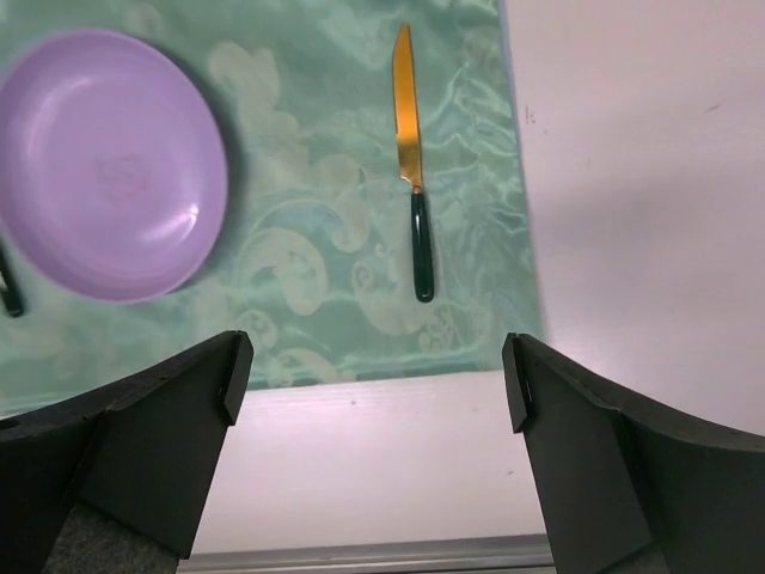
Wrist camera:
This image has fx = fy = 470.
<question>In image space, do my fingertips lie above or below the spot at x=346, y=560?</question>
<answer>Above</answer>
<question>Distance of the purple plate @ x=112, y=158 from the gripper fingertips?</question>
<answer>12.8 in</answer>
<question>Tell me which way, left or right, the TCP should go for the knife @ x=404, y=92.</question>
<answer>Right</answer>
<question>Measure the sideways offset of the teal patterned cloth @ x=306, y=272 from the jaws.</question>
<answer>Left 2.5 in</answer>
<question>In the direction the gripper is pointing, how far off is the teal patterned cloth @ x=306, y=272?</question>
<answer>6.3 in</answer>
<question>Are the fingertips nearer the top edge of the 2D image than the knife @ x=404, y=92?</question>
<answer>No</answer>
